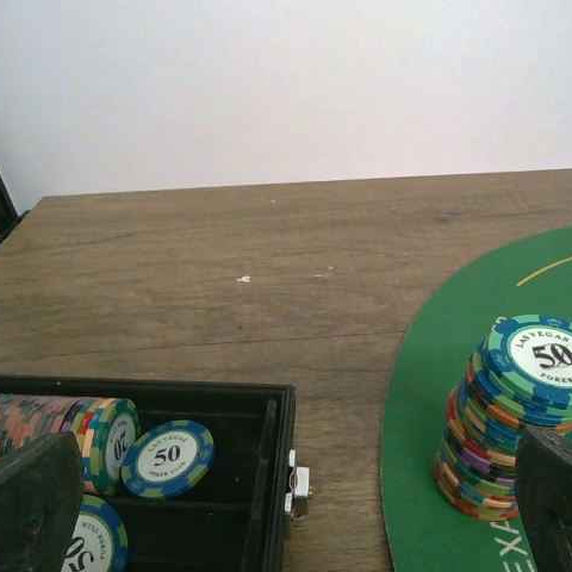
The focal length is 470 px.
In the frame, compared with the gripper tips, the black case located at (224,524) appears lower.
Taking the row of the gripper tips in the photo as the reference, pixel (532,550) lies below it.
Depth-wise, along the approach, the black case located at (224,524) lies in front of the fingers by 5.1 centimeters.
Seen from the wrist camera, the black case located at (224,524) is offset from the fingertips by 2.7 centimeters to the left.
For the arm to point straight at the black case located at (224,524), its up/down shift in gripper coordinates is 8.4 centimeters down.
